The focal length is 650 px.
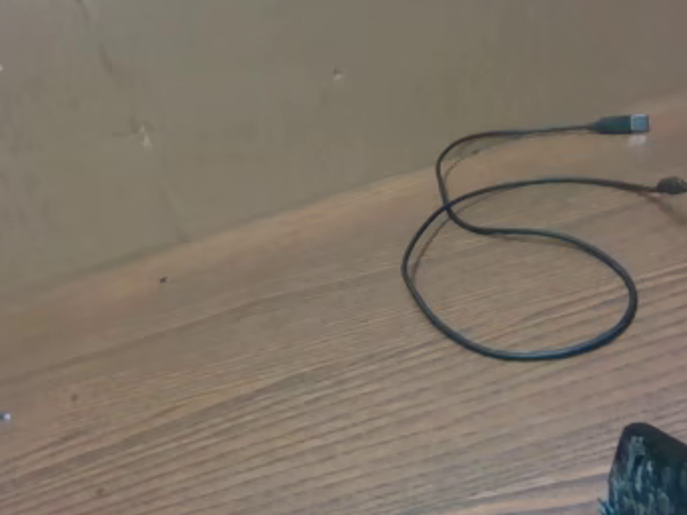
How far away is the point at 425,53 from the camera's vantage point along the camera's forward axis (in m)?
0.581

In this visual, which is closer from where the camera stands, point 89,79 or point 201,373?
point 201,373

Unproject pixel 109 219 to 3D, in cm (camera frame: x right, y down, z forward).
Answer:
(-23.8, -3.9, 64.4)

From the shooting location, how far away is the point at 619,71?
1.961 feet

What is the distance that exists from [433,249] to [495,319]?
0.103 meters

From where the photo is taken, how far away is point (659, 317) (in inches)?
14.43

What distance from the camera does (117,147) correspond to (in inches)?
23.97

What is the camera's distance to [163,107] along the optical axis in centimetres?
59.3

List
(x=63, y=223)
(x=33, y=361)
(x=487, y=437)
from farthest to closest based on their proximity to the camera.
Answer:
(x=63, y=223), (x=33, y=361), (x=487, y=437)

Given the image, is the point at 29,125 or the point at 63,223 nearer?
the point at 29,125

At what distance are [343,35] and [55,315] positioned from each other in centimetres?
37.2

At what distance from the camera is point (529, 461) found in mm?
314

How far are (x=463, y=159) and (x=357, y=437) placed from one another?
0.339 metres

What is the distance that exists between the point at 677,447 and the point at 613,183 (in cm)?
44.4

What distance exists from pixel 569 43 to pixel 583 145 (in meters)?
0.096

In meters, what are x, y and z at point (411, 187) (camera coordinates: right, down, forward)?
(0.061, -0.065, 0.602)

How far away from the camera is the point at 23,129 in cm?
59.6

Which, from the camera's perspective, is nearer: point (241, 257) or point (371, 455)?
point (371, 455)

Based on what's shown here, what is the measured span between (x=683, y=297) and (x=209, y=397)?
11.40 inches

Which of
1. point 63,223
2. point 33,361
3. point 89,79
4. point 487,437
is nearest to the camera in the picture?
point 487,437

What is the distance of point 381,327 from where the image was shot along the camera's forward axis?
43.4 cm

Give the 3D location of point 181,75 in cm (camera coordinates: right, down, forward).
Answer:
(-14.9, -16.7, 57.9)

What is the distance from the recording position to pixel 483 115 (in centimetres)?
61.0
